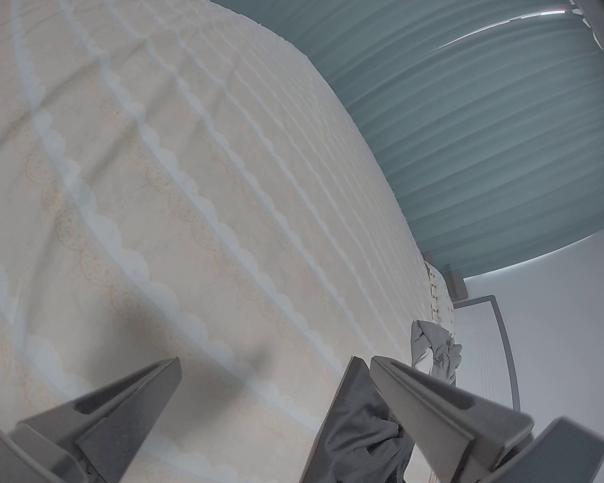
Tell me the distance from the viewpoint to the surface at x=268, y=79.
It's 0.376 metres away.
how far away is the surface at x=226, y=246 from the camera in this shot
Around 0.167 metres.
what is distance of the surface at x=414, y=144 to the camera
It's about 1.266 metres away.
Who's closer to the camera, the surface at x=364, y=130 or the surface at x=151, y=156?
The surface at x=151, y=156 is closer to the camera.
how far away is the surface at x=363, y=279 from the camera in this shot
I'd say 0.367 metres.
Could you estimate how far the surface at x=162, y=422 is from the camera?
Around 0.077 metres.
